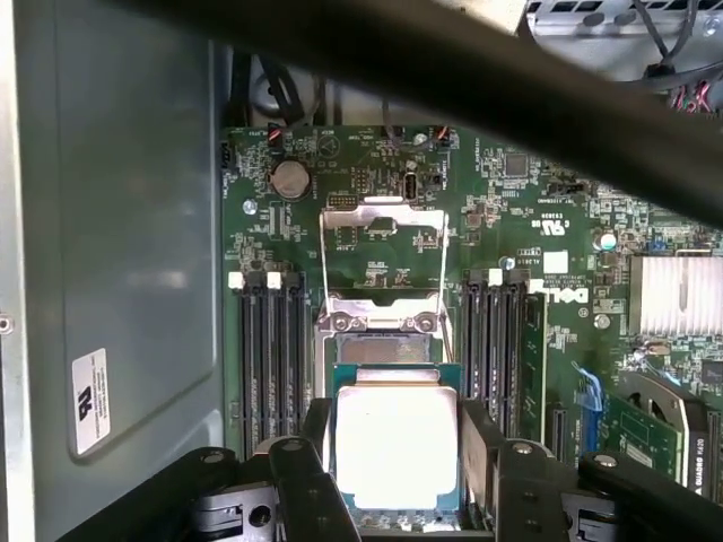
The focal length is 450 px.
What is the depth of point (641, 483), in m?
0.10
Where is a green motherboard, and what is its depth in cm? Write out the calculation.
Pixel: (563, 237)
Opposite edges: (225, 285), (653, 306)
Apparent span = sqrt((653 - 225)^2 + (306 - 285)^2) = 429 px
True span: about 22.3 cm
Distance = focal length * true span / apparent span = 450 * 22.3 / 429 = 23.4 cm
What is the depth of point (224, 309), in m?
0.25
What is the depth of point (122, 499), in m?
0.09
